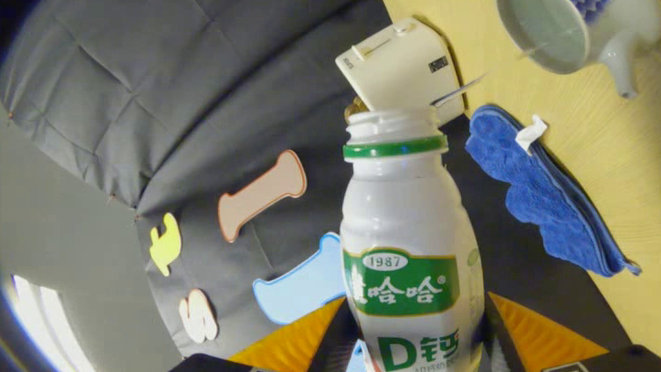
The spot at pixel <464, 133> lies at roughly 52.0 cm from the camera.
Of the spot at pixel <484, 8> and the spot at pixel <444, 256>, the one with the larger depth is the spot at pixel <484, 8>.
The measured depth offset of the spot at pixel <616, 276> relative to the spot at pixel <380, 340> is 16.3 cm.
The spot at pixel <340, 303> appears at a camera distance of 13.1 cm.
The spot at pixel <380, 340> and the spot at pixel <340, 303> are 3.8 cm apart.
